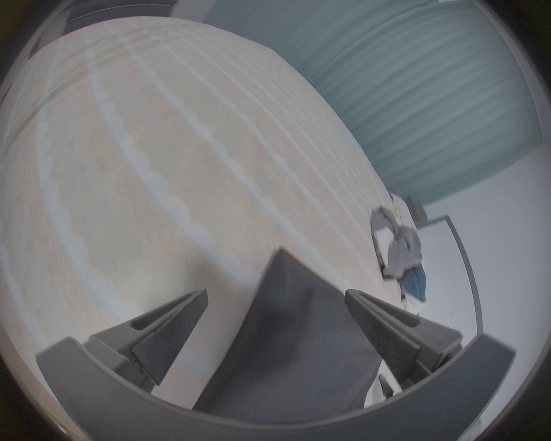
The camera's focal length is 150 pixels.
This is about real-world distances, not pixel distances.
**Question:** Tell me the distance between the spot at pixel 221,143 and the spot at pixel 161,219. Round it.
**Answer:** 11 cm

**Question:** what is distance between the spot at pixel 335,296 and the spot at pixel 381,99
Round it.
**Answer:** 153 cm

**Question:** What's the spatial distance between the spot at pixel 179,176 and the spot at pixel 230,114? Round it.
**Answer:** 13 cm

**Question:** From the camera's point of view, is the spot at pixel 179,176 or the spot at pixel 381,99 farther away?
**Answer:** the spot at pixel 381,99

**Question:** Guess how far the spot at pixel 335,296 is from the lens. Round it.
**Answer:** 16 cm

